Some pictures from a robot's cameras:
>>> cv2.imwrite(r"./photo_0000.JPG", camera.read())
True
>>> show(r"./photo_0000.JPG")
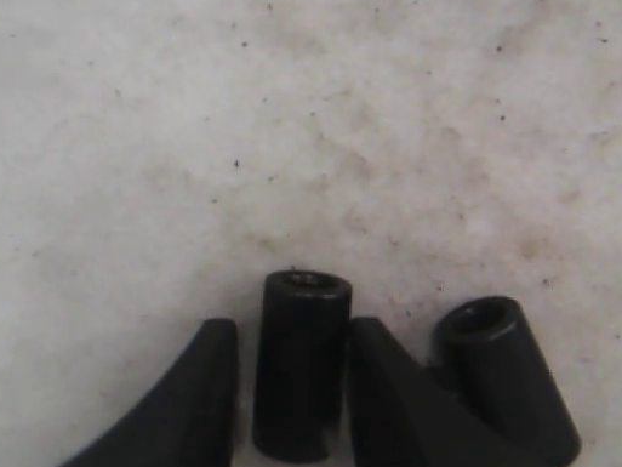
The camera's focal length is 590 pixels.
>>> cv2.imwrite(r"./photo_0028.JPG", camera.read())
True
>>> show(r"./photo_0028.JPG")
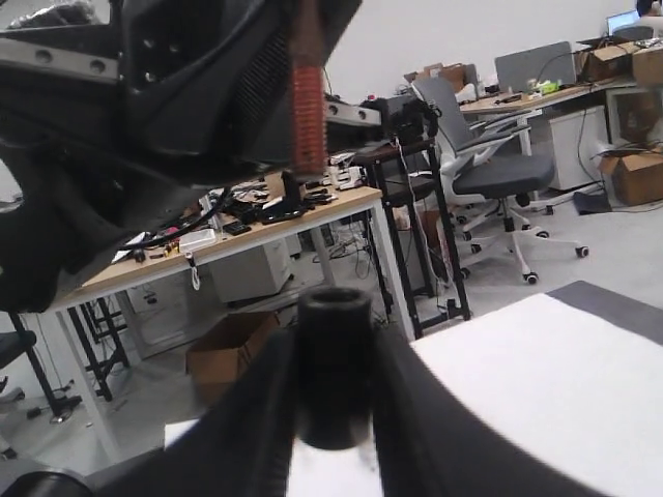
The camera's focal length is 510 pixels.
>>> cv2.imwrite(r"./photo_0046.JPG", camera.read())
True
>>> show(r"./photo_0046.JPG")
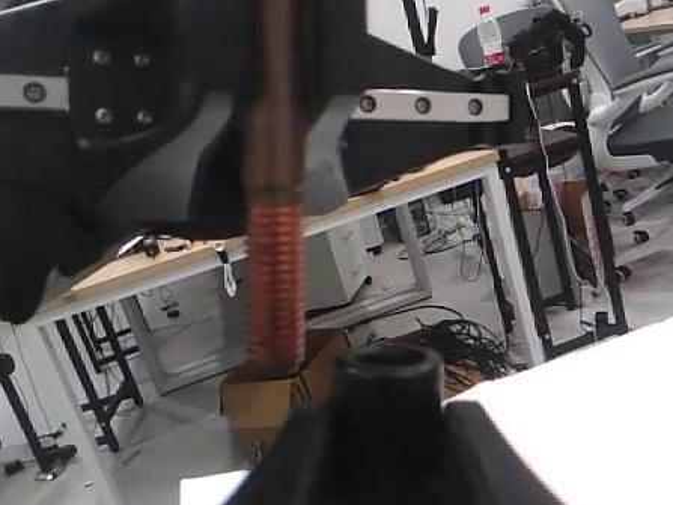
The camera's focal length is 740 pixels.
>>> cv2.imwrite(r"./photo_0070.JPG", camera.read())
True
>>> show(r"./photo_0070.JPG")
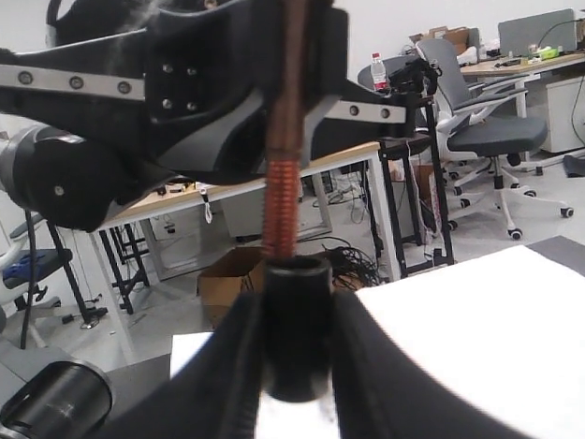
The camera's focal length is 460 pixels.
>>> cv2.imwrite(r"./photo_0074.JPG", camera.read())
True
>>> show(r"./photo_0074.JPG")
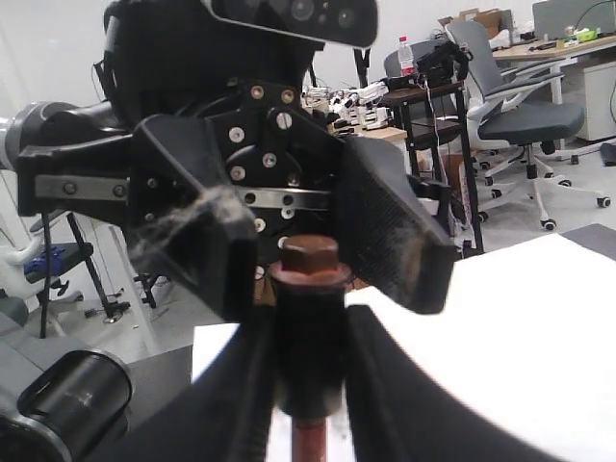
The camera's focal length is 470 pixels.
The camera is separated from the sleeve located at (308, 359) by 10.7 centimeters.
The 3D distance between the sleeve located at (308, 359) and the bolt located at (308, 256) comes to 2.3 centimeters.
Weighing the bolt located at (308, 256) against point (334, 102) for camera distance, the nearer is the bolt located at (308, 256).
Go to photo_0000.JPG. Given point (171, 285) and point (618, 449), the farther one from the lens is point (618, 449).
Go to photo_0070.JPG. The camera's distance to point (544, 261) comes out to 72.3 centimeters.
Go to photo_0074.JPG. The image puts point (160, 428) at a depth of 6.7 centimeters.
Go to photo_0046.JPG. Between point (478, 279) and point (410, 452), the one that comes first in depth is point (410, 452).
